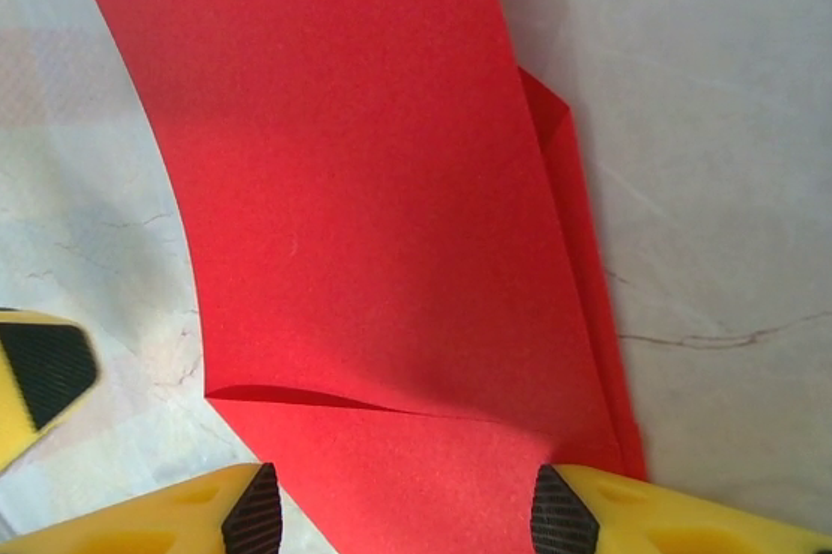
(1) Hey, is the hand aimed at the sheet near (x=362, y=208) to within about 5 centimetres? Answer yes or no.
Solution: Yes
